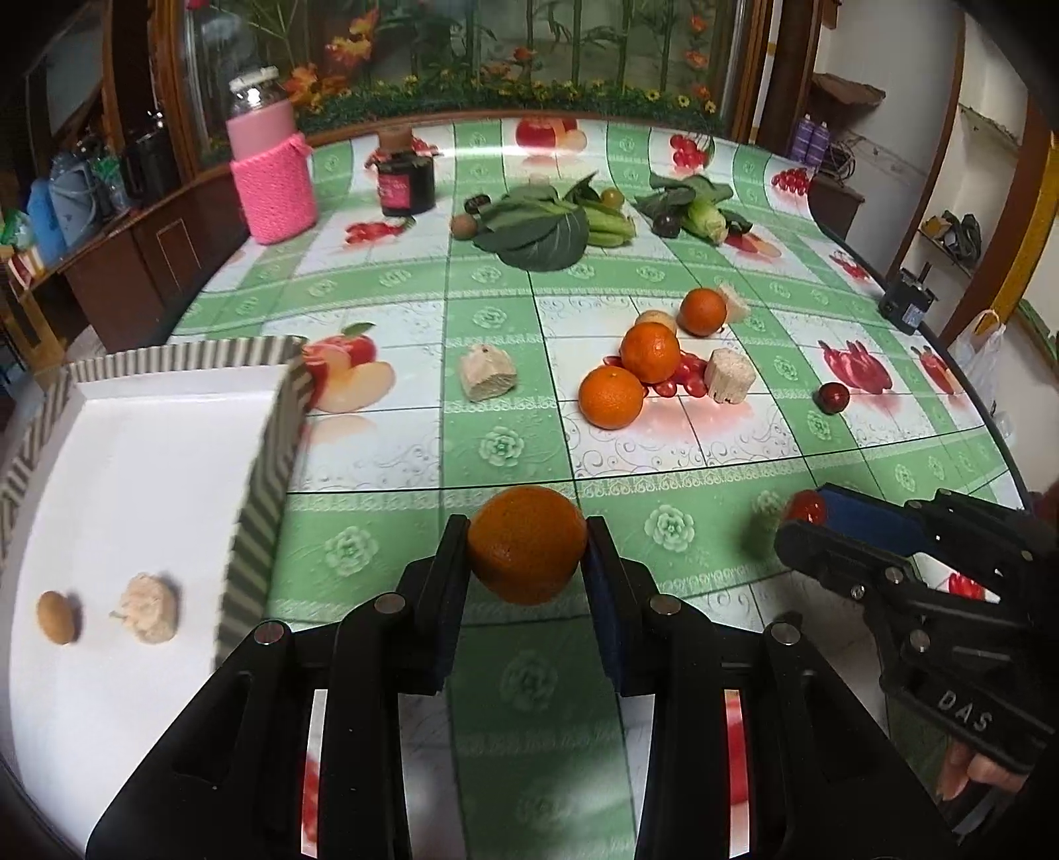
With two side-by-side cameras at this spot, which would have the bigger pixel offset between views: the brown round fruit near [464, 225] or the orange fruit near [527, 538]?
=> the orange fruit
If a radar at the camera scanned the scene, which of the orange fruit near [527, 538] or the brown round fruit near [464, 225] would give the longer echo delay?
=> the brown round fruit
